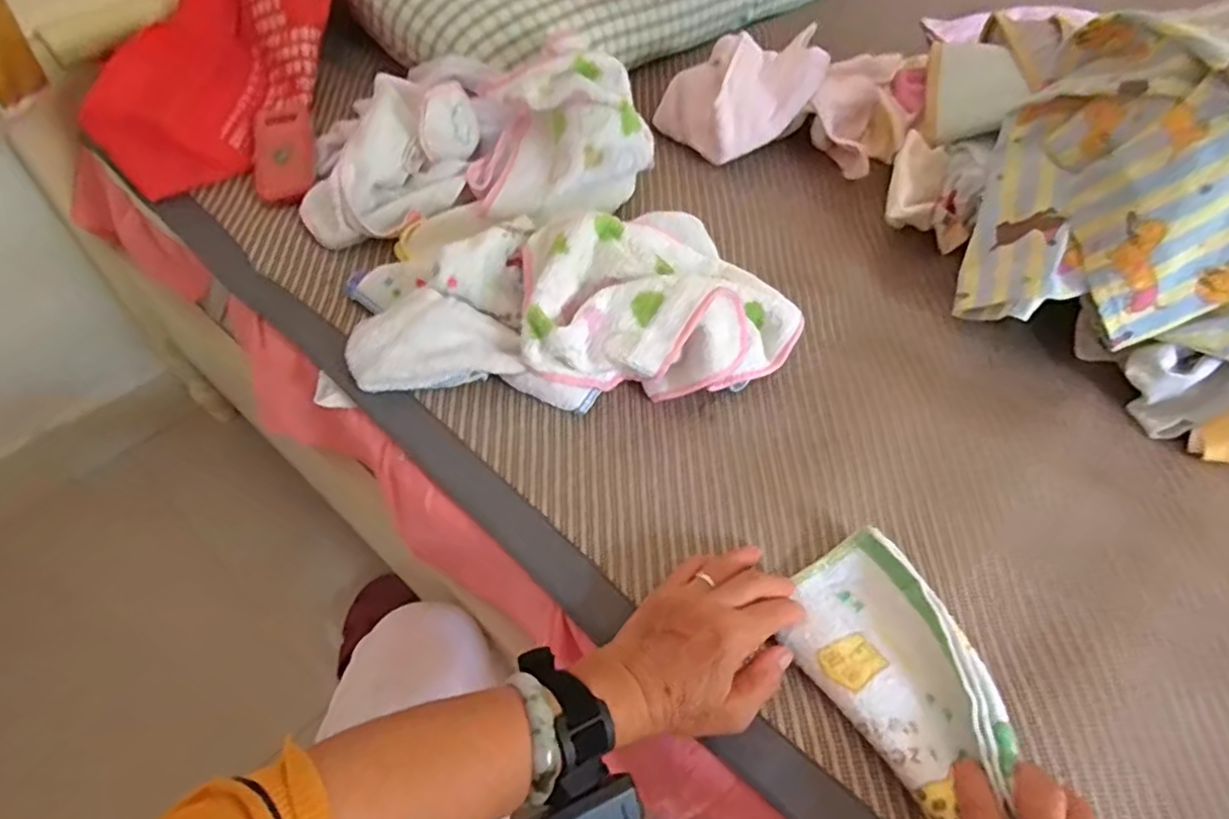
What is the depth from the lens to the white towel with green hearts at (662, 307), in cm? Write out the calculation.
Opposite edges: (519, 321), (804, 320)
Real size across the view ≈ 24.2 cm
Size in the image = √((804 − 519)² + (321 − 320)²) = 285 px
Focal length ≈ 670 px
Depth = focal length × real size ÷ size in the image = 670 × 24.2 ÷ 285 = 56.9 cm
